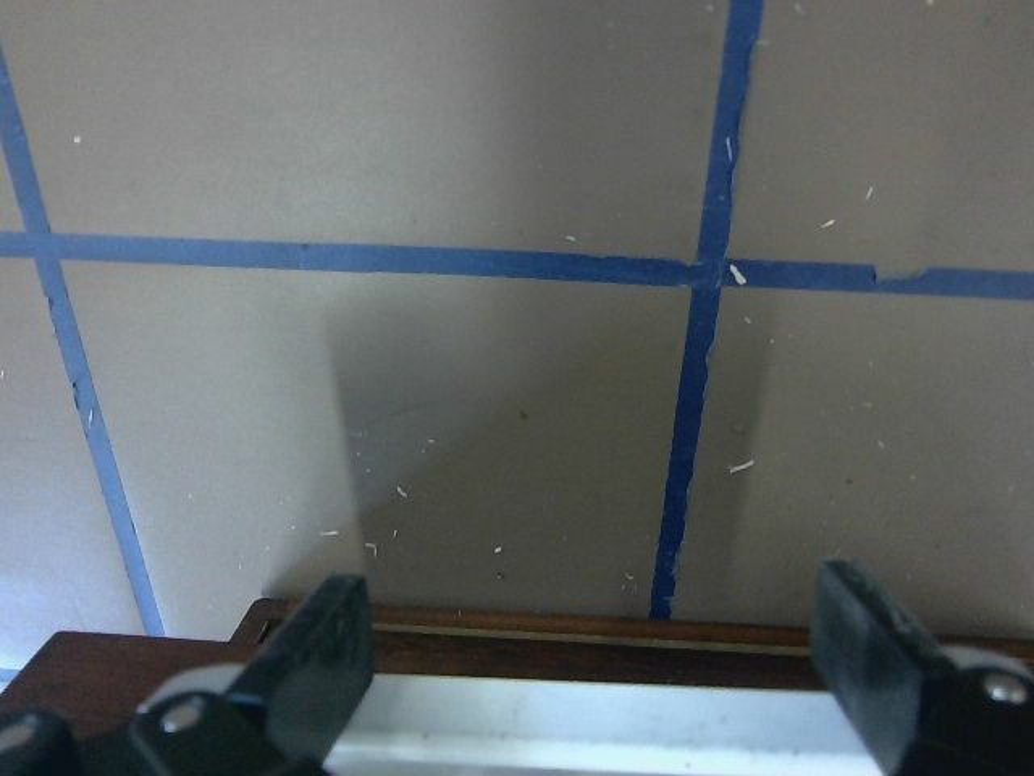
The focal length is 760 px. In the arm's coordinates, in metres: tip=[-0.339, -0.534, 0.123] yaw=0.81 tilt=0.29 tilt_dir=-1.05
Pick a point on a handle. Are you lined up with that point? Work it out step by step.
Handle: at (567, 718)
Where the gripper would land: (596, 330)
Gap right in the picture ≈ -0.003 m
Gap up in the picture ≈ -0.023 m
Picture right, in the arm's axes = (cos(yaw), sin(yaw)) = (cos(0.81), sin(0.81)) = (0.689, 0.724)
Picture up, in the arm's axes = (-sin(yaw), cos(yaw)) = (-0.724, 0.689)
Move = gap right × picture right + gap up × picture up = -0.003 × (0.689, 0.724) + (-0.023) × (-0.724, 0.689) = (0.015, -0.018) m
Goal = tip + move = (-0.339, -0.534) + (0.015, -0.018) = (-0.324, -0.552) m
Length of the move = √(0.015² + (-0.018)²) = 0.023 m
Lined up (within 0.02 m)? 0.023 ≥ 0.02, so no
